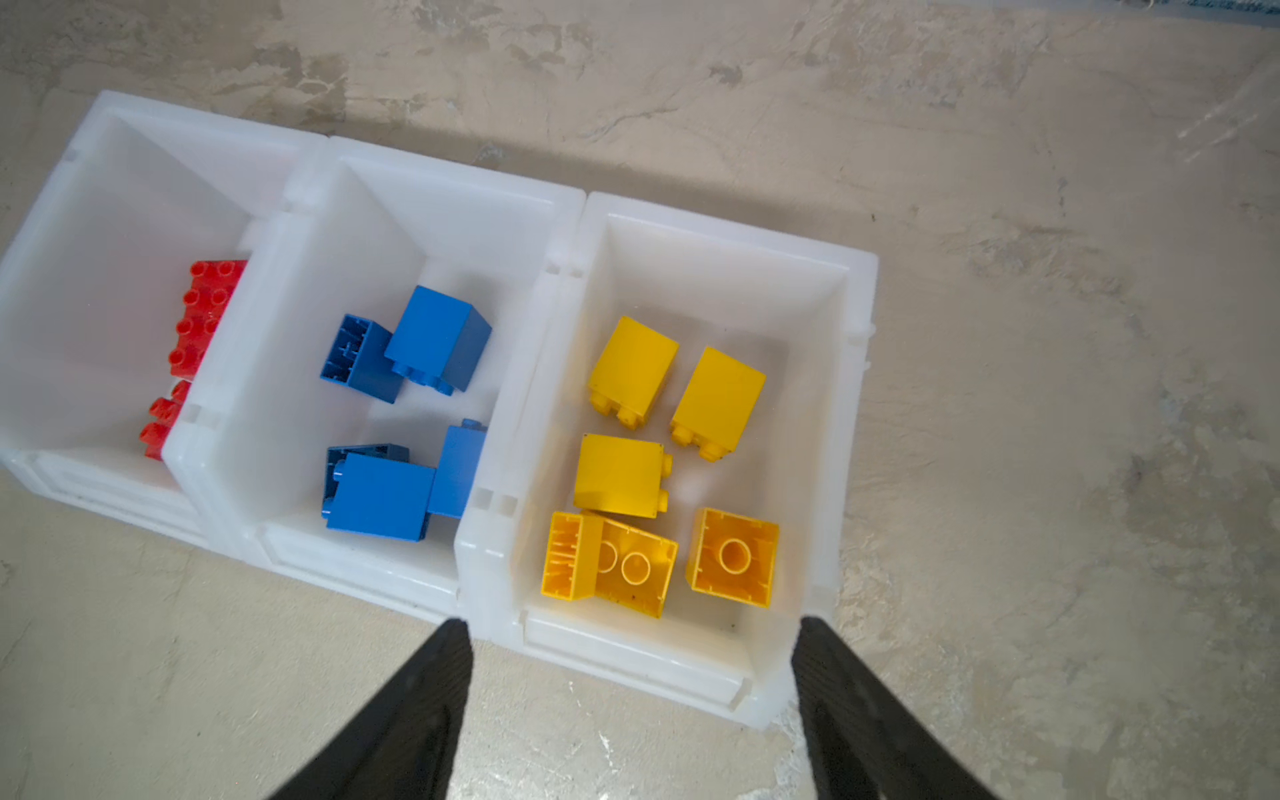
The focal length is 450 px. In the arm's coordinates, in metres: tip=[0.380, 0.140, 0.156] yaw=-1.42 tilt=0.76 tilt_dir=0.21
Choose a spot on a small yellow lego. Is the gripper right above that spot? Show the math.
Small yellow lego: pixel (624, 468)
Where the gripper would land: (641, 590)
Offset right in the image ≈ -0.007 m
Offset up in the image ≈ 0.051 m
Image right, in the arm's axes = (cos(yaw), sin(yaw)) = (cos(-1.42), sin(-1.42)) = (0.150, -0.989)
Image up, in the arm's axes = (-sin(yaw), cos(yaw)) = (0.989, 0.150)
Move = offset right · image right + offset up · image up = -0.007 · (0.150, -0.989) + 0.051 · (0.989, 0.150) = (0.049, 0.015) m
New position = tip + move = (0.380, 0.140) + (0.049, 0.015) = (0.429, 0.155) m
Distance to move = √(0.049² + 0.015²) = 0.051 m
Lined up (within 0.02 m)? 0.051 ≥ 0.02, so no
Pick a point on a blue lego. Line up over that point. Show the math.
Blue lego: pixel (442, 331)
Where the gripper would land: (641, 590)
Offset right in the image ≈ -0.099 m
Offset up in the image ≈ 0.114 m
Image right, in the arm's axes = (cos(yaw), sin(yaw)) = (cos(-1.42), sin(-1.42)) = (0.150, -0.989)
Image up, in the arm's axes = (-sin(yaw), cos(yaw)) = (0.989, 0.150)
Move = offset right · image right + offset up · image up = -0.099 · (0.150, -0.989) + 0.114 · (0.989, 0.150) = (0.098, 0.115) m
New position = tip + move = (0.380, 0.140) + (0.098, 0.115) = (0.478, 0.255) m
Distance to move = √(0.098² + 0.115²) = 0.151 m
Lined up before the move (within 0.02 m)? 0.151 ≥ 0.02, so no
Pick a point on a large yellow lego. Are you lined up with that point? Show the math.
Large yellow lego: pixel (713, 412)
Where the gripper would land: (641, 590)
Offset right in the image ≈ 0.035 m
Offset up in the image ≈ 0.075 m
Image right, in the arm's axes = (cos(yaw), sin(yaw)) = (cos(-1.42), sin(-1.42)) = (0.150, -0.989)
Image up, in the arm's axes = (-sin(yaw), cos(yaw)) = (0.989, 0.150)
Move = offset right · image right + offset up · image up = 0.035 · (0.150, -0.989) + 0.075 · (0.989, 0.150) = (0.079, -0.023) m
New position = tip + move = (0.380, 0.140) + (0.079, -0.023) = (0.459, 0.117) m
Distance to move = √(0.079² + (-0.023)²) = 0.082 m
Lined up (within 0.02 m)? 0.082 ≥ 0.02, so no
